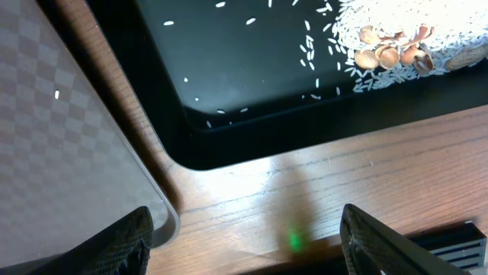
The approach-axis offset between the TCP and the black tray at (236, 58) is 11.3 cm.
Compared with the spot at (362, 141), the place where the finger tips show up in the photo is lower.
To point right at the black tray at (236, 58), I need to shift 0.4 cm to the left and 4.8 cm up.
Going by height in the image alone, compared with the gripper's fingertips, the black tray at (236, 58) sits higher.
